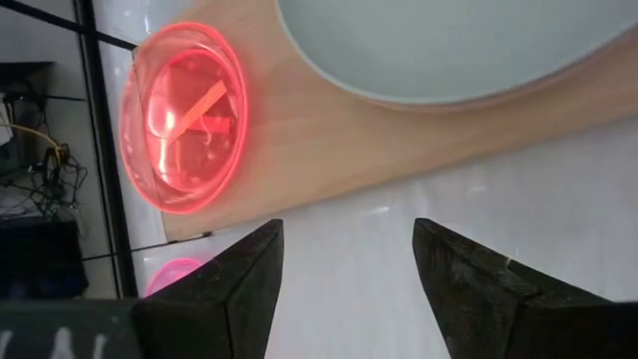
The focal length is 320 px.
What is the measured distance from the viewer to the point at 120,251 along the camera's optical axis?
395 mm

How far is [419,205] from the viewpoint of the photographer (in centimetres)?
23.6

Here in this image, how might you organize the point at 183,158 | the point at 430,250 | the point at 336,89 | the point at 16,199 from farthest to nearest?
the point at 16,199, the point at 183,158, the point at 336,89, the point at 430,250

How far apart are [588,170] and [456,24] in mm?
116

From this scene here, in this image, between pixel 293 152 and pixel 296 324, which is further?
pixel 296 324

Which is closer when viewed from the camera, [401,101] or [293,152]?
[401,101]

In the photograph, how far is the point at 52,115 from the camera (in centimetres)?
221.4

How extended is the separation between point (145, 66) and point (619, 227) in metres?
0.373

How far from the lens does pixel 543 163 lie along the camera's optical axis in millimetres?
199

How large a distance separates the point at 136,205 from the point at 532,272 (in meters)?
0.428

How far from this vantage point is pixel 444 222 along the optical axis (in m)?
0.228

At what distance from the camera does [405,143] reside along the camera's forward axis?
19.6cm

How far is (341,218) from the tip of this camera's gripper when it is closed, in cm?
15.7

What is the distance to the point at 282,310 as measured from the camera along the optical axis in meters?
0.295

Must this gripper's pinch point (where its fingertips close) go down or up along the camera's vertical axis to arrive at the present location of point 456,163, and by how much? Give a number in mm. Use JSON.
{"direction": "up", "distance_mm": 30}

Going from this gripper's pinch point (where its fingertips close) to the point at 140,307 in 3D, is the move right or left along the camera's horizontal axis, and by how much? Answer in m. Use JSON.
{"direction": "left", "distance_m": 0.031}

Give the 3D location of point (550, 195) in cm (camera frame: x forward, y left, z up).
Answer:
(19.8, -14.1, -0.8)

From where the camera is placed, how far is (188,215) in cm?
28.7

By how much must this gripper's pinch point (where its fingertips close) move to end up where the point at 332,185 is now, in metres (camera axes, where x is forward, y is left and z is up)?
(0.110, 0.003, 0.017)

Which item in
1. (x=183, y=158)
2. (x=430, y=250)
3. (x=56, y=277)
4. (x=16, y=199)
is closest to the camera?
(x=430, y=250)

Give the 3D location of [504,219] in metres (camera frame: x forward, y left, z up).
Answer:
(0.210, -0.120, -0.024)

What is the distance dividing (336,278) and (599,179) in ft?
0.622

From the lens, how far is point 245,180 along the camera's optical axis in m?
0.256

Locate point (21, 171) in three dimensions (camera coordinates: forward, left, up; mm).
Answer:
(2242, 2106, 83)

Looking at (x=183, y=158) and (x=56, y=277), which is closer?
(x=183, y=158)

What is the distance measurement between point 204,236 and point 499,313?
32.0 cm

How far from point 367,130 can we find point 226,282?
15.9 centimetres
